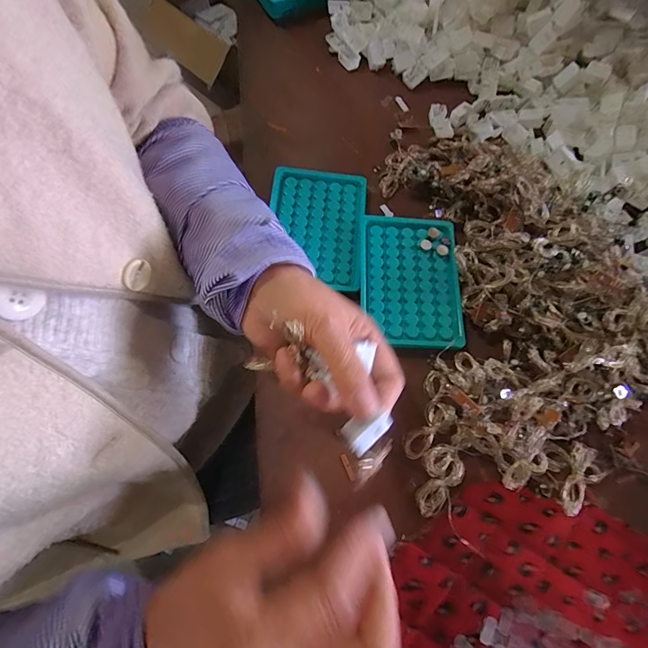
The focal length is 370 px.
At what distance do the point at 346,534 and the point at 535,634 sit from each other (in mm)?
209

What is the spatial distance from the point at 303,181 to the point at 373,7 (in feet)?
0.906

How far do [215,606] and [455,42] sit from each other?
1.943 feet

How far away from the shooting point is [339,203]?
38.4 cm

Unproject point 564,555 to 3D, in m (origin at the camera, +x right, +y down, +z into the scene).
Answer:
(0.191, 0.183, 0.291)

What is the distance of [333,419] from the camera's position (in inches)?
12.56

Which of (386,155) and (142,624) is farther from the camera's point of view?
(386,155)

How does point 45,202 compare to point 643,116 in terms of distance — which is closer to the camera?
point 45,202

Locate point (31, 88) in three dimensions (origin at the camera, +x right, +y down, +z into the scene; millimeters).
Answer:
(-144, -116, 181)

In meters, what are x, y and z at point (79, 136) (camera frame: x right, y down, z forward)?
(-0.136, -0.104, 0.204)

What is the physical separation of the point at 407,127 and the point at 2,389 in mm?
441

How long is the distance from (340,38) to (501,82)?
8.11 inches

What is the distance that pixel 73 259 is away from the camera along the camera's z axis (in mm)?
213

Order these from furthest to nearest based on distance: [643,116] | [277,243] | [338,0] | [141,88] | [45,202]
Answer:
[338,0] → [643,116] → [141,88] → [277,243] → [45,202]

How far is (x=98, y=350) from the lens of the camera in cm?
24.0

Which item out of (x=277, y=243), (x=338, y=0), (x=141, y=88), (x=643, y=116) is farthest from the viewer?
(x=338, y=0)

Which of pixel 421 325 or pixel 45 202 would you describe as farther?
pixel 421 325

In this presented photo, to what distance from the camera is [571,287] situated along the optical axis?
0.323 meters

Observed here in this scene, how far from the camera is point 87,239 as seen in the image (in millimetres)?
219

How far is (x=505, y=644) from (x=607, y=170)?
464mm

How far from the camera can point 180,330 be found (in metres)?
0.330

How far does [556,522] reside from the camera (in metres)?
0.292

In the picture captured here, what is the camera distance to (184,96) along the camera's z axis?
328 millimetres
